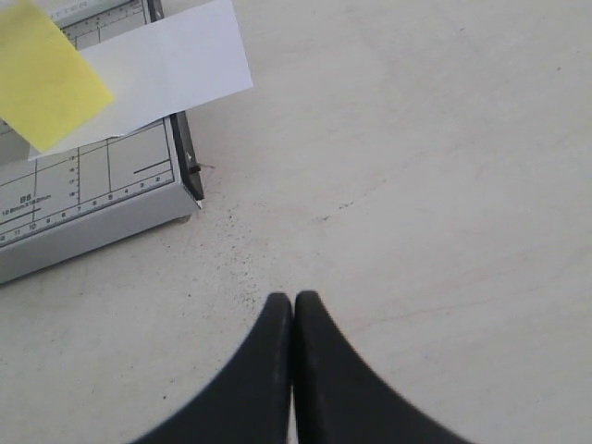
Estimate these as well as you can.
0.5 metres — is the spot at <561, 106> closer than that to the camera? Yes or no? yes
Work out how far the spot at <233, 161> is from the spot at <296, 181>. A rough figure will do. Tell me briefly. Around 0.05 metres.
Tell me if the spot at <559, 77> is nearer to the camera than 0.14 metres. Yes or no? no
I'd like to know which is nearer the camera: the spot at <296, 181> or the spot at <338, 425>. Tell me briefly. The spot at <338, 425> sits closer.
How far does the spot at <233, 161> lie from the point of view of this shot? A rough figure will do. Tell me briefly. The spot at <233, 161> sits about 0.32 metres away.
Which one is less deep in the scene, the spot at <82, 100> or the spot at <437, 325>? Tell me briefly. The spot at <437, 325> is nearer.
how far between the spot at <437, 325> and the spot at <559, 77>
A rough figure will do. Tell me briefly. My estimate is 0.18 metres.
